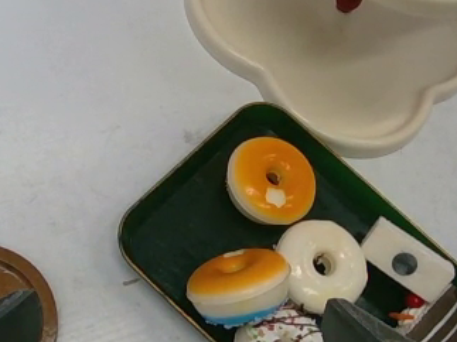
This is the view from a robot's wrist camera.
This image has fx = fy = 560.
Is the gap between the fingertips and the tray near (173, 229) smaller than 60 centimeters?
yes
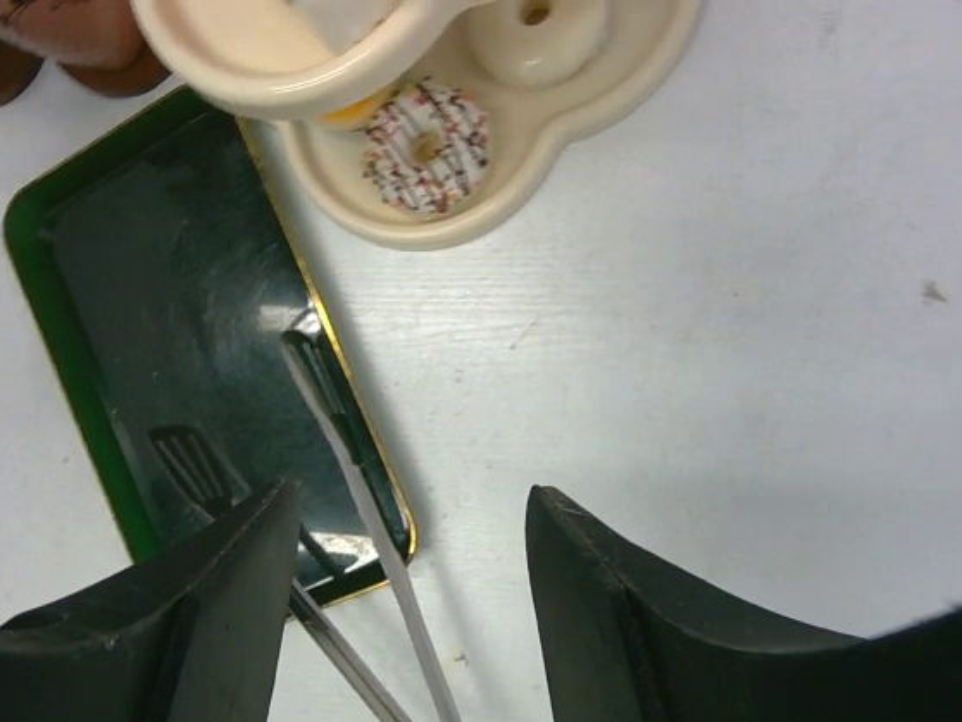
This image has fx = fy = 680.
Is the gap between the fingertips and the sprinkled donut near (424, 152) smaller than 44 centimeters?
yes
